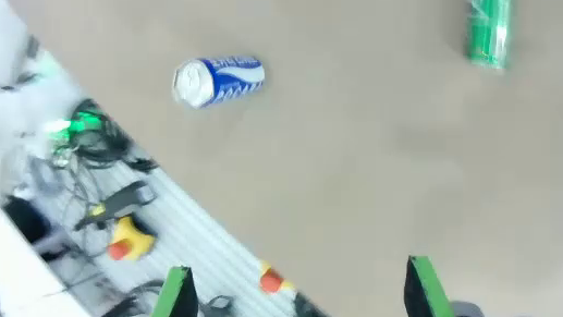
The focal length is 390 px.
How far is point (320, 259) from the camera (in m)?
0.537
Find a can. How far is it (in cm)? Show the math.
Location: (204, 83)
Edge pixels: (212, 58), (223, 100)
Span in the image = √((223 − 212)² + (100 − 58)²) = 43 px
Actual span ≈ 4.9 cm
Distance = focal length × actual span / span in the image = 390 × 4.9 / 43 = 44.4 cm
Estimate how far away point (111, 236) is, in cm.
86.7
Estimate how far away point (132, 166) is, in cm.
76.8
